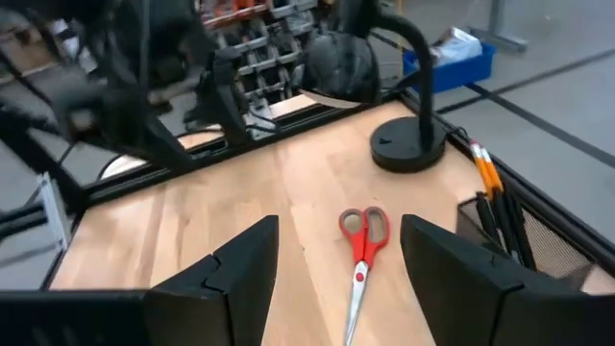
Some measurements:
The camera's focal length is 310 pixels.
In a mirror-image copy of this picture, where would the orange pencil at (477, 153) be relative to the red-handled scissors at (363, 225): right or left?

left

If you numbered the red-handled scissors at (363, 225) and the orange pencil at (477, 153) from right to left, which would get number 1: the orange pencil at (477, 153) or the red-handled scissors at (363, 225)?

the orange pencil

